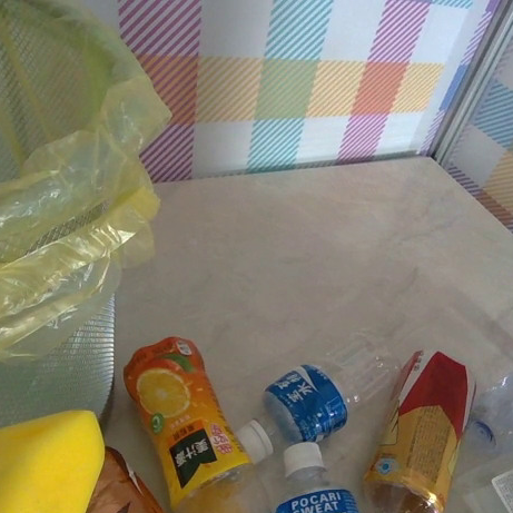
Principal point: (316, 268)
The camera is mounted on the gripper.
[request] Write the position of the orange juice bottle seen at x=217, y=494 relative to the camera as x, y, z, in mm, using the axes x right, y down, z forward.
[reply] (-68, 155, 298)
